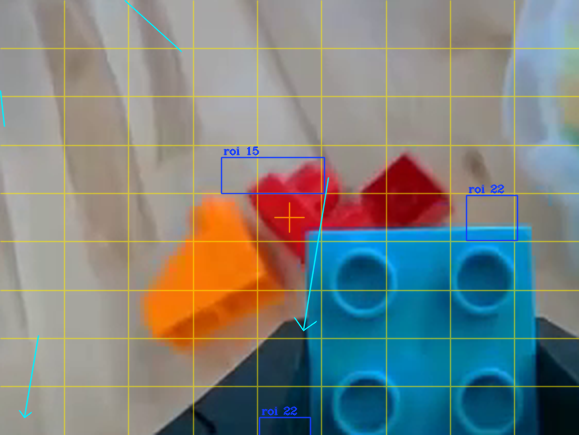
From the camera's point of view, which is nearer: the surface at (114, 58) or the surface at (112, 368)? the surface at (112, 368)
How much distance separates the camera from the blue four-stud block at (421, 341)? roughly 3.5 inches
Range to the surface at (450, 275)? roughly 3.5 inches
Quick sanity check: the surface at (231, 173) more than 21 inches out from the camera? no
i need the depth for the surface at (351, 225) roughly 12.5 inches
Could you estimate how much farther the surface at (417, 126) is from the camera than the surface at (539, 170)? roughly 7.2 inches
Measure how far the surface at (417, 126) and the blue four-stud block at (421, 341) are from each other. roughly 10.9 inches
